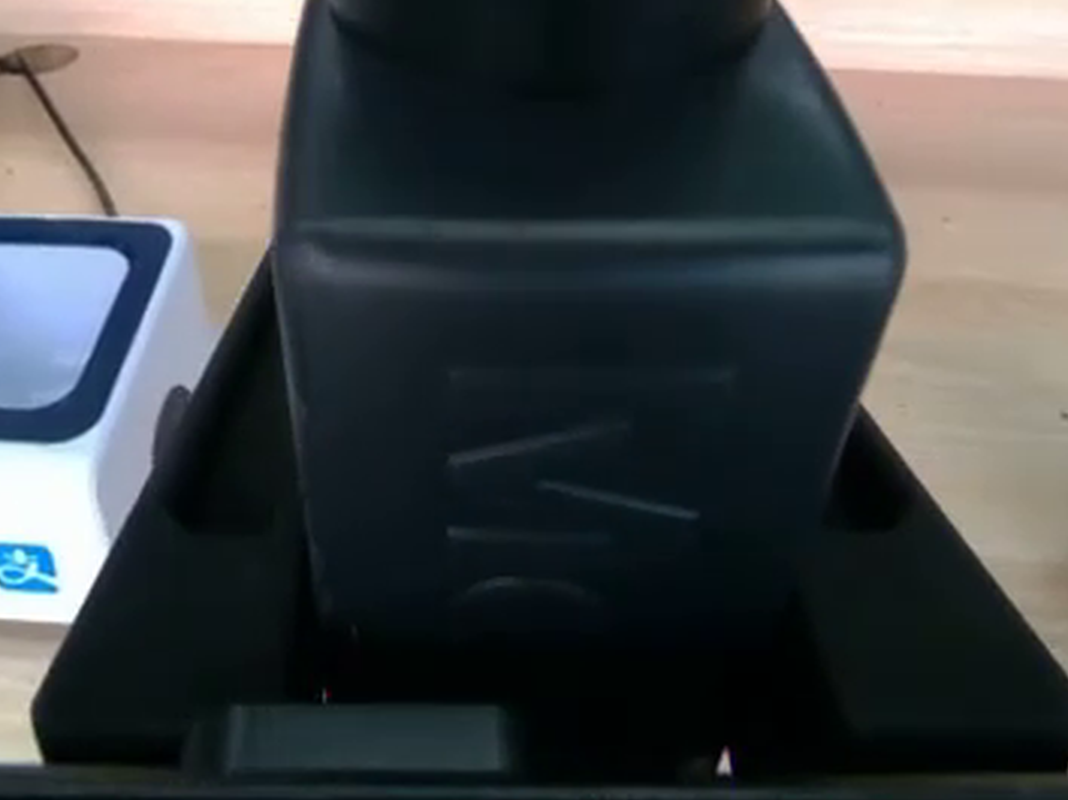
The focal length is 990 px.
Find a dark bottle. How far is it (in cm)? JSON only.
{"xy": [592, 240], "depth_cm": 5.5}
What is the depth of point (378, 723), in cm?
6.0
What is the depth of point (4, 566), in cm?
26.1
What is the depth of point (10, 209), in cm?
47.4
